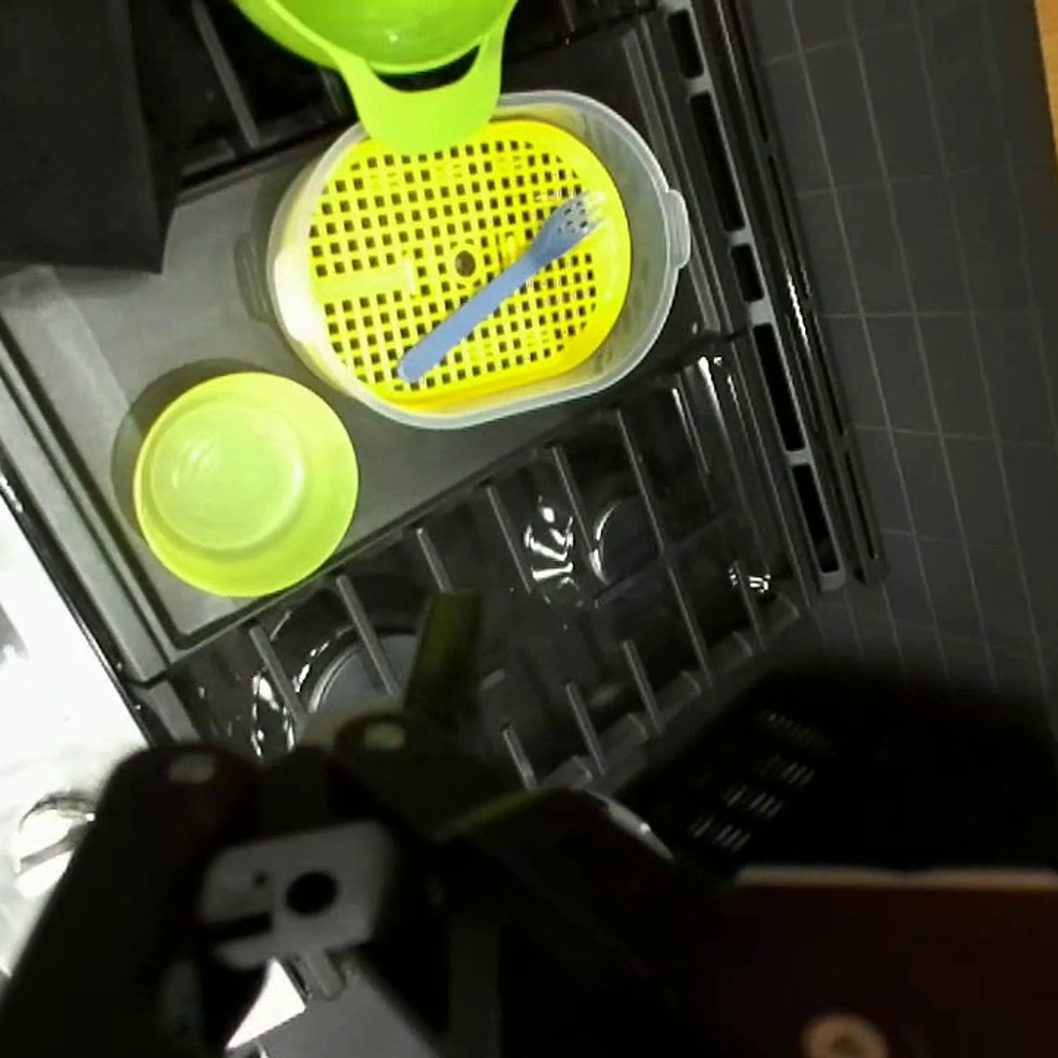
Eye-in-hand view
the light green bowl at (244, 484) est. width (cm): 12.1
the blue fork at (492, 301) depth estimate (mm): 657
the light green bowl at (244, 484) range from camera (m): 0.608
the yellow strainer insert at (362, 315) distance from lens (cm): 61.2
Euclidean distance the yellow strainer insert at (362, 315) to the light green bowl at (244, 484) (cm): 11.6
